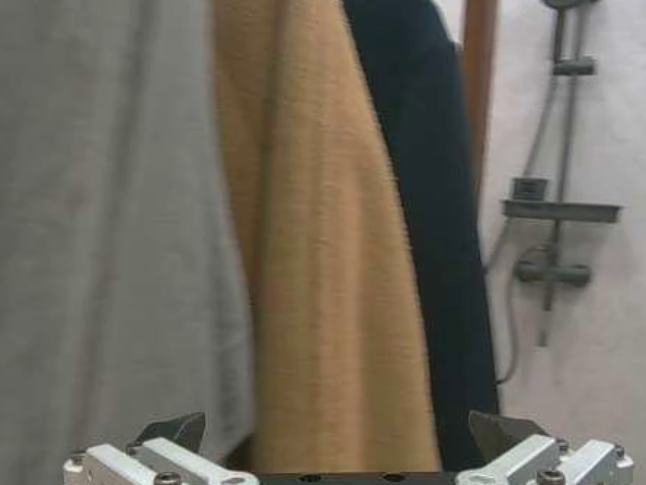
Input: I want to know how far the surface at [597, 89] is from the surface at [523, 13]. Reply in plain English.
Output: Straight-line distance, the surface at [597, 89] to the surface at [523, 13]: 0.29 m.
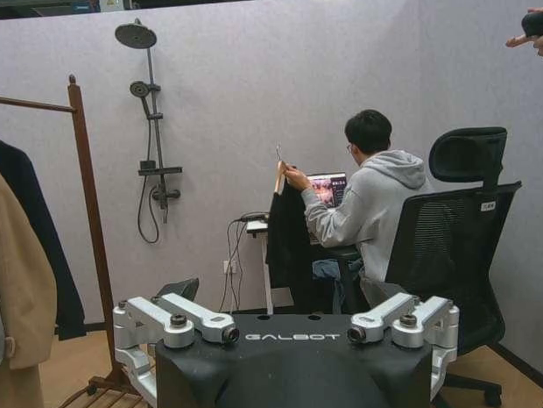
Input: I want to know how far the surface at [190, 203] is from the surface at [27, 75]. Reply in plain English.
Output: Straight-line distance, the surface at [190, 203] to the surface at [27, 75]: 1.41 m.
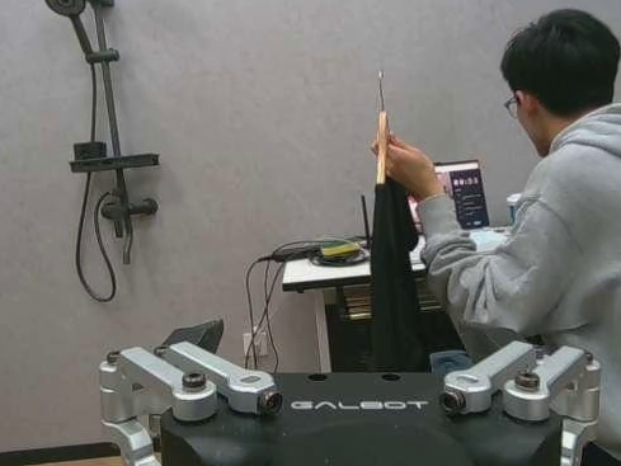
Input: I want to know how far the surface at [102, 59] is from the surface at [338, 352]. Reply in plain English.
Output: Straight-line distance, the surface at [102, 59] to the surface at [338, 352]: 1.28 m.
